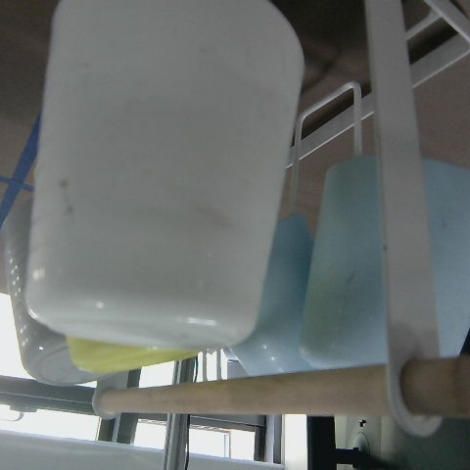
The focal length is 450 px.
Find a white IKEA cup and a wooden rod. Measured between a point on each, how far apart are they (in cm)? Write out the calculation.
White IKEA cup: pixel (171, 97), depth: about 11.2 cm
Wooden rod: pixel (441, 387), depth: about 10.4 cm
Difference in the image plane: about 9.4 cm
Depth difference = 11.2 - 10.4 = 0.8 cm
Total distance = sqrt(difference in the image plane^2 + depth difference^2) = sqrt(9.4^2 + 0.8^2) = 9.4 cm
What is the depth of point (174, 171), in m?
0.112
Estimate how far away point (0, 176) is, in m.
0.382
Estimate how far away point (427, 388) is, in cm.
10.7
